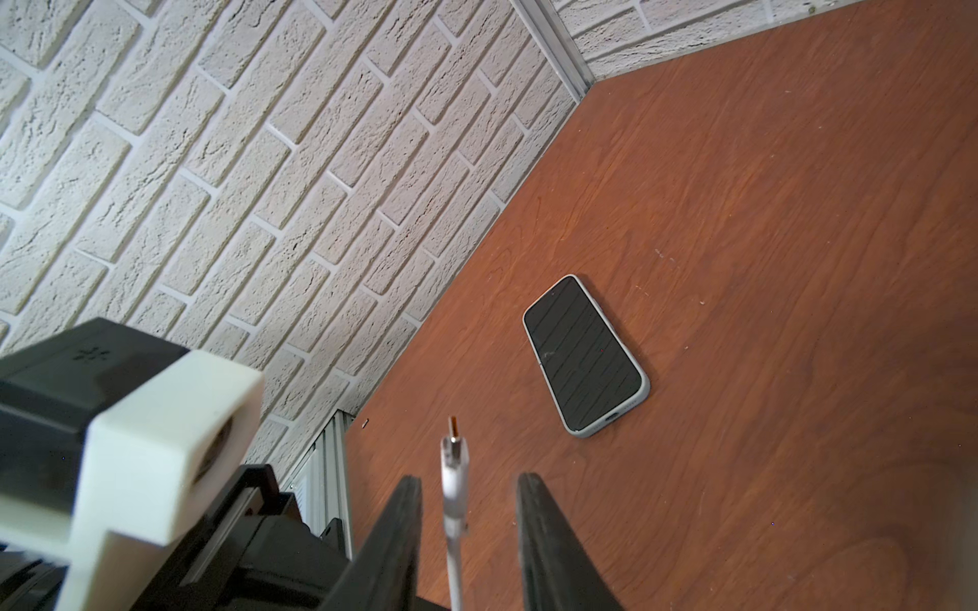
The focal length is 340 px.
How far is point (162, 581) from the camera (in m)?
0.108
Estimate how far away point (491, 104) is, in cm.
58.7
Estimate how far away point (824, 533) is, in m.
0.163
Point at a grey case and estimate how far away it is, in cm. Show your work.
Location: (583, 355)
Edge pixels: (545, 379), (615, 331)
Size in the image = sqrt((615 - 545)^2 + (379 - 331)^2) = 85 px
True size ≈ 7.4 cm
Depth = focal length * true size / size in the image = 340 * 7.4 / 85 = 29.6 cm
